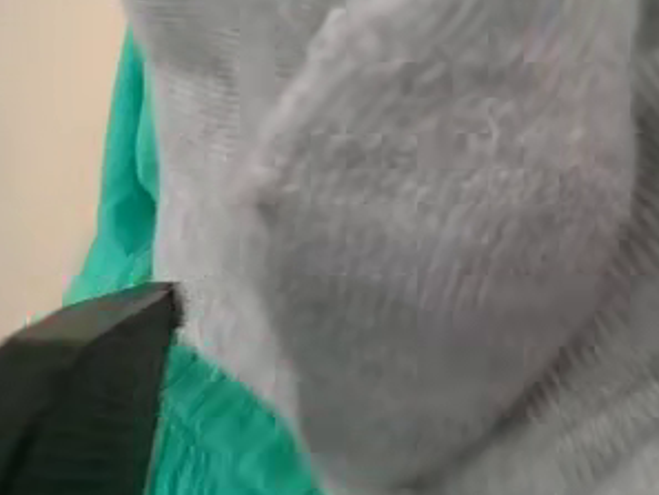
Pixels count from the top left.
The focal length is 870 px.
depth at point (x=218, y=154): 11.1 centimetres
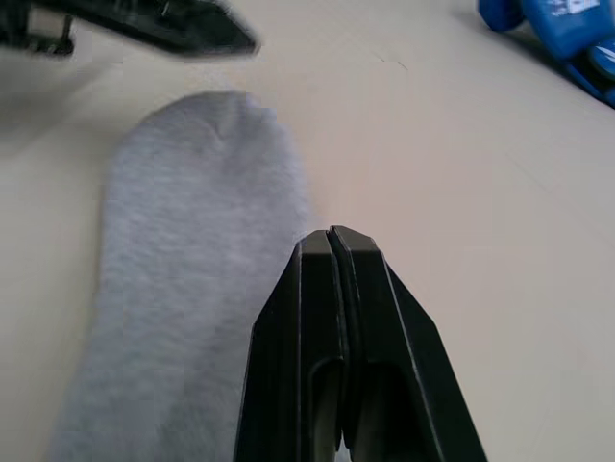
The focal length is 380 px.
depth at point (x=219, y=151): 15.7 centimetres
